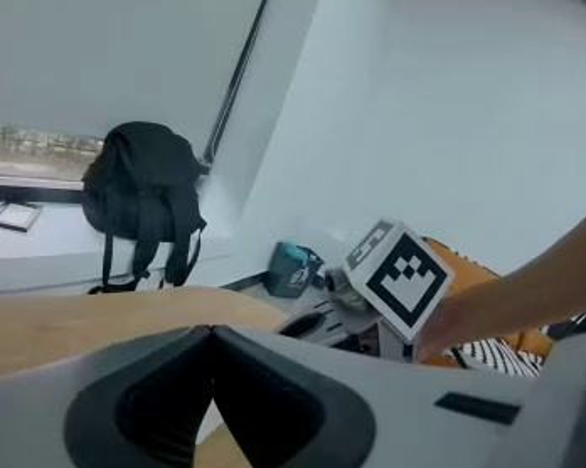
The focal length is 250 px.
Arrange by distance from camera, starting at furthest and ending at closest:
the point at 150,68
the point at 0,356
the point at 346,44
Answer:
the point at 346,44
the point at 150,68
the point at 0,356

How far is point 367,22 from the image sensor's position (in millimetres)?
1232

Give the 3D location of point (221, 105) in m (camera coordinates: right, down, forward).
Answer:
(-0.266, -0.524, 0.920)

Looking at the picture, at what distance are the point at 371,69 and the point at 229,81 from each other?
1118 mm

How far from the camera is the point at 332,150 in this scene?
1.511 meters

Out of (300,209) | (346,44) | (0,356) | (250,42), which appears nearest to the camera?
(0,356)

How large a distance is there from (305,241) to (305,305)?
495 millimetres

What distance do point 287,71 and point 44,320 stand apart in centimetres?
102.5

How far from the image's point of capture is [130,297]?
0.356 metres

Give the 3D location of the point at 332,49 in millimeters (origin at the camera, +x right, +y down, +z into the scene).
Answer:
(226, -810, 1014)

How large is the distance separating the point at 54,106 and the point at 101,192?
0.266 meters

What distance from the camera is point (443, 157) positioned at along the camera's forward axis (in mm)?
1572

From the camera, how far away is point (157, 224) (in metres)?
0.628

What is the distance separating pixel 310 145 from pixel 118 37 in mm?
944

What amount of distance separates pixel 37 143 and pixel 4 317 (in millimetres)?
628

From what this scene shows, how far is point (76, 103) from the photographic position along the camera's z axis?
0.443 metres

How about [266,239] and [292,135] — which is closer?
[292,135]

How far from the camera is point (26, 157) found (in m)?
0.456

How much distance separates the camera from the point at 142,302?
0.362m

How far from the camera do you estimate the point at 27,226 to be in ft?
1.276

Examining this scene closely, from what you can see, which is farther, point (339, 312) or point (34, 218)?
point (34, 218)

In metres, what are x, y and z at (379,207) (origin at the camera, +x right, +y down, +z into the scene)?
(0.582, -0.166, 1.753)

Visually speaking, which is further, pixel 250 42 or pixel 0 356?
pixel 250 42
